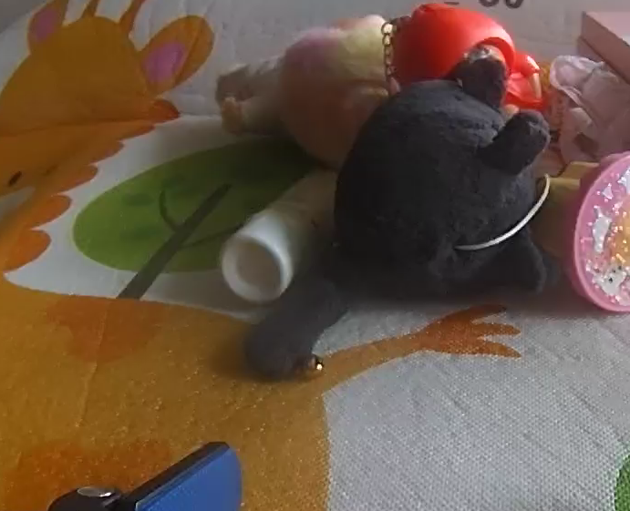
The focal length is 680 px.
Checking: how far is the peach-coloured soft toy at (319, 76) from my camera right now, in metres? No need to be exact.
0.32 m
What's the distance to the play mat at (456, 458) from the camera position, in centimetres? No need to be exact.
17 cm
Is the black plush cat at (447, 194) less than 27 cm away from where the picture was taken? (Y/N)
Y
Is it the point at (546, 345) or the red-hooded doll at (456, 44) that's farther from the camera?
the red-hooded doll at (456, 44)
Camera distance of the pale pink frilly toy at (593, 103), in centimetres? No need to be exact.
27 cm
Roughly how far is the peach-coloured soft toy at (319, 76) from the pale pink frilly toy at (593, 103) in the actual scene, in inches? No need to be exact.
5 in
